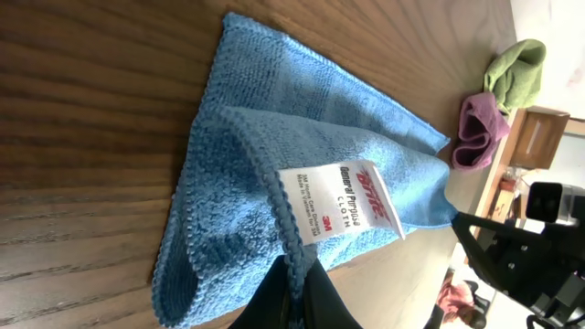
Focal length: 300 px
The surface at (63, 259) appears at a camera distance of 8.6 centimetres.
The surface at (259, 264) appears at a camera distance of 12.3 centimetres.
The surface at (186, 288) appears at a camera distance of 10.8 centimetres.
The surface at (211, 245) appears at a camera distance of 10.8 centimetres.
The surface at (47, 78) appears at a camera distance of 7.2 centimetres.
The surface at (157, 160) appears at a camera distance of 10.0 centimetres.
